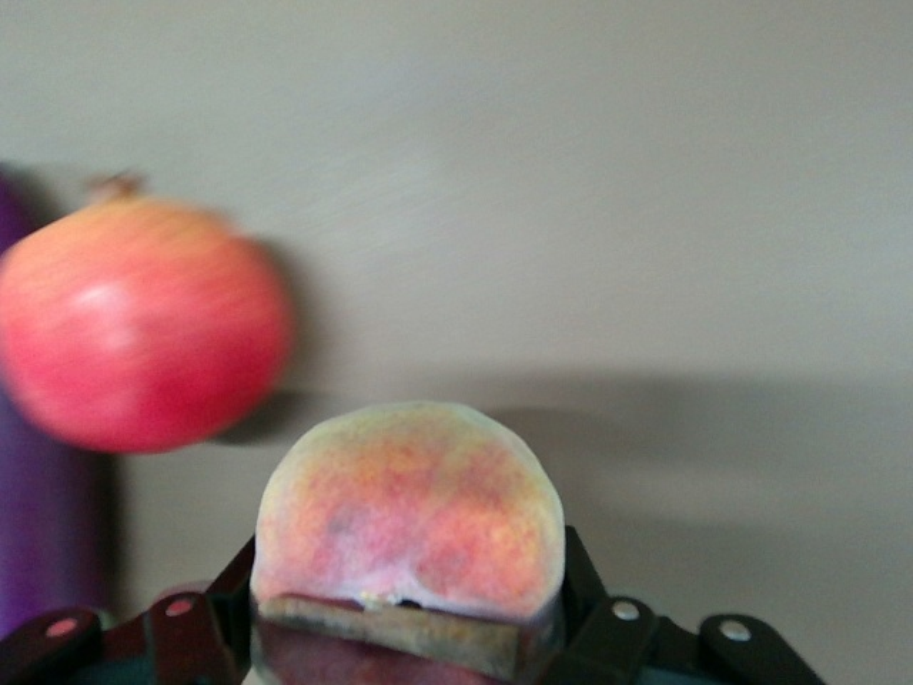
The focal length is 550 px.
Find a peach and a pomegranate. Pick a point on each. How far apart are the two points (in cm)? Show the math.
Peach: at (420, 503), depth ≈ 10.7 cm
Pomegranate: at (147, 324), depth ≈ 14.9 cm
Difference in the image plane ≈ 8.5 cm
Depth difference = 14.9 - 10.7 = 4.2 cm
Straight-line distance = √(difference in the image plane² + depth difference²) = √(8.5² + 4.2²) = 9.5 cm
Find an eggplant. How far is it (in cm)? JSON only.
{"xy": [54, 484], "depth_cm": 20.1}
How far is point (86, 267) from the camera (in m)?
0.145
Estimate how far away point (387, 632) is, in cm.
10.1
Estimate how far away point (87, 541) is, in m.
0.216
